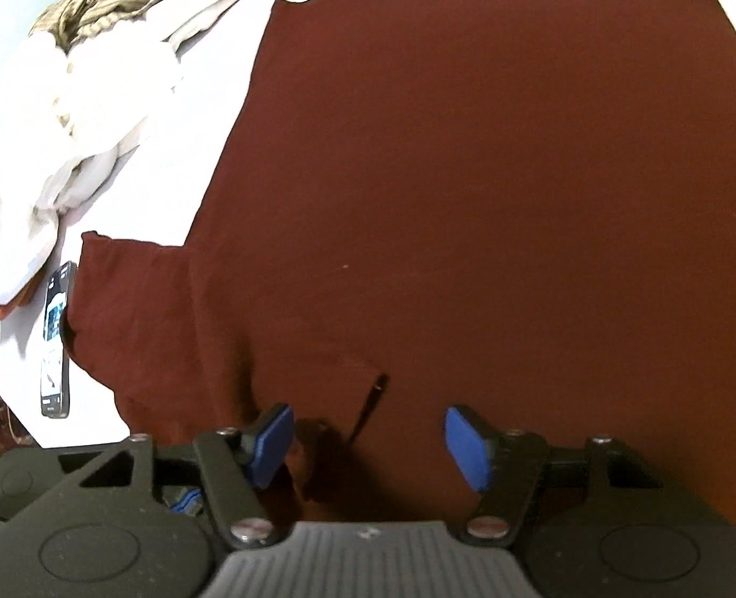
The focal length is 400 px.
Find the distance between the spot at pixel (210,198) and the camera. (Unit: inches) Digits only.
9.6

Find the distance between the spot at pixel (356,47) and the camera. (Unit: inches) Digits only.
9.1

Find the distance between the spot at pixel (177,78) and the camera. (Unit: inches) Digits only.
12.8

Find the distance between the spot at pixel (177,262) and the camera. (Unit: inches) Digits only.
9.1

Find the distance between the spot at pixel (71,572) and the camera. (Unit: inches) Digits only.
1.4

Find the distance between the spot at pixel (234,170) and the camera. (Unit: inches) Digits only.
9.5

please estimate depth for the spot at pixel (479,231)
(Unit: inches) Digits only.
6.7

